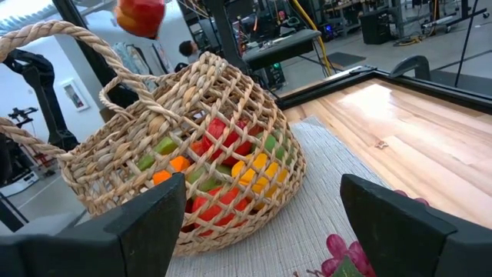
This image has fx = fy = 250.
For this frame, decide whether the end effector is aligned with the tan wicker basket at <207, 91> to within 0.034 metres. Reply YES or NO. NO
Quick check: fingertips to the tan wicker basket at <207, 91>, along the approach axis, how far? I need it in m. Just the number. 0.180
